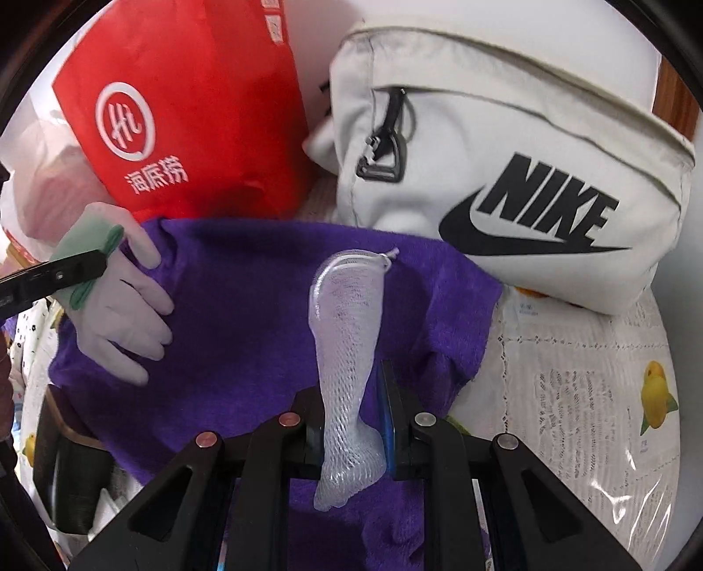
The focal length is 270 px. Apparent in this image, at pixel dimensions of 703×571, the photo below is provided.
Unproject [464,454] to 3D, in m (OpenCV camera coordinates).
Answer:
(0.030, 0.043, 0.062)

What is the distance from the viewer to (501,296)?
0.183 m

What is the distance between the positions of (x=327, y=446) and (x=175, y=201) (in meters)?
0.251

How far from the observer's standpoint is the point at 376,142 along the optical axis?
0.498ft

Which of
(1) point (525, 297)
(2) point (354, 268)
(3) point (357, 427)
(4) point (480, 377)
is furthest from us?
(1) point (525, 297)

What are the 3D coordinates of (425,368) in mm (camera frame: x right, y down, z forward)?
(36, 36, 135)

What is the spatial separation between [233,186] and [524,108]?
21.0 centimetres

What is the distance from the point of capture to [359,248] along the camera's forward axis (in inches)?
7.19

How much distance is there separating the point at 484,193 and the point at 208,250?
0.228 m

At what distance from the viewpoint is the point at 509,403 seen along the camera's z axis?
14.1 centimetres

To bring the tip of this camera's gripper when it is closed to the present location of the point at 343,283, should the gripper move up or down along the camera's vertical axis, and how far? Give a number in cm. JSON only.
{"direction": "up", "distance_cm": 4.3}

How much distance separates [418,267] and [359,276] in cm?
5.7

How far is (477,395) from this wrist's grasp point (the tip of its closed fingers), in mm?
79

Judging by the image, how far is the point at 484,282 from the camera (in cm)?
15.8

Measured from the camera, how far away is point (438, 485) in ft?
0.170

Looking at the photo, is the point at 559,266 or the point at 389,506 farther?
the point at 559,266

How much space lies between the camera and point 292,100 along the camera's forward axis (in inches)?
7.65

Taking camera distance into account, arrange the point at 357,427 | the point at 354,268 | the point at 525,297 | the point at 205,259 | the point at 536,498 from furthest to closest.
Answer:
the point at 205,259 > the point at 525,297 > the point at 354,268 > the point at 357,427 > the point at 536,498

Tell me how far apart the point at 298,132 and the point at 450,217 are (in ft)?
0.559

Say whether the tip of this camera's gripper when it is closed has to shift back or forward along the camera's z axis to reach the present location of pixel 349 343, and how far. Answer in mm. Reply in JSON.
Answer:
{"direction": "back", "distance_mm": 24}

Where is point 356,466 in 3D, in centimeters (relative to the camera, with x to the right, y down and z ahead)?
(0.0, 5.3, 7.4)

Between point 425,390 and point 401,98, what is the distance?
0.169 m

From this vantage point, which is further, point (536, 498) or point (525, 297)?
point (525, 297)

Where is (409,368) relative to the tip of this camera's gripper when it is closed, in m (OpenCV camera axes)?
(0.028, 0.003, 0.017)

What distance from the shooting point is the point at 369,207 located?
17.8 cm

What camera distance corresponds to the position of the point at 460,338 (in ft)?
0.421
